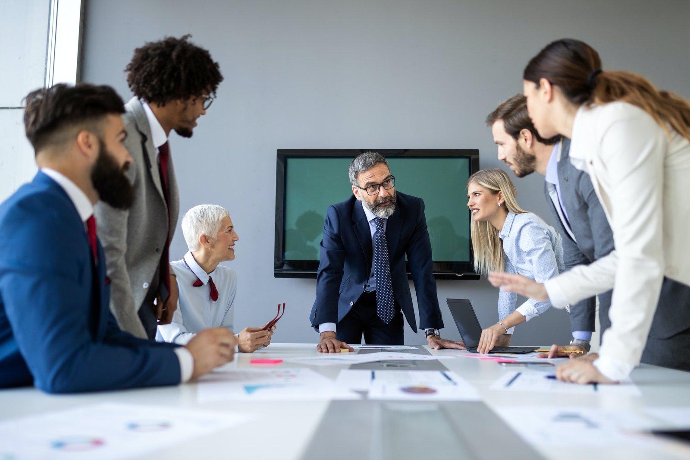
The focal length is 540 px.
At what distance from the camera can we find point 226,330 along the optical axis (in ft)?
3.86

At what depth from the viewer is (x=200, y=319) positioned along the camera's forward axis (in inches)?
94.0

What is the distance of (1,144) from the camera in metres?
3.04

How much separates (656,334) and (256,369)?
1132mm

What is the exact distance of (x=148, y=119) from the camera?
1626mm

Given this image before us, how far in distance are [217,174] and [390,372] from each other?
2.91 meters

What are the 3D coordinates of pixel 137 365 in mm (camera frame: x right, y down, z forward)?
(-384, 250, 999)

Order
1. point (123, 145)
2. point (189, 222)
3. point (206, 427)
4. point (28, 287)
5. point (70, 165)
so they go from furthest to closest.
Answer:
point (189, 222) > point (123, 145) > point (70, 165) > point (28, 287) > point (206, 427)

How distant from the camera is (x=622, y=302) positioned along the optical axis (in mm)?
1085

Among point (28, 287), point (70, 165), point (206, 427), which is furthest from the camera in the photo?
point (70, 165)

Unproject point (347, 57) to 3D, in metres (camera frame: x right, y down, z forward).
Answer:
(0.02, -1.26, 3.96)

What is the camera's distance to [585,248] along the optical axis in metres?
1.73

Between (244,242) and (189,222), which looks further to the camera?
(244,242)

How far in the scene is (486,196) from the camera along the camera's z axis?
109 inches

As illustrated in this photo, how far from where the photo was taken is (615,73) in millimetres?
1295

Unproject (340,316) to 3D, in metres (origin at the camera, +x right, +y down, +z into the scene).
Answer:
(-0.02, 0.41, 2.55)

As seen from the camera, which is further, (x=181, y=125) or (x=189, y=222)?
(x=189, y=222)

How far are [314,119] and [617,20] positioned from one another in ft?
7.53

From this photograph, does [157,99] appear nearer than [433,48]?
Yes

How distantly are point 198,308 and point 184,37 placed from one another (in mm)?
1177

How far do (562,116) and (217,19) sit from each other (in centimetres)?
328

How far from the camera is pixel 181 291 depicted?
237 centimetres

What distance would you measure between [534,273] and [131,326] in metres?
1.77
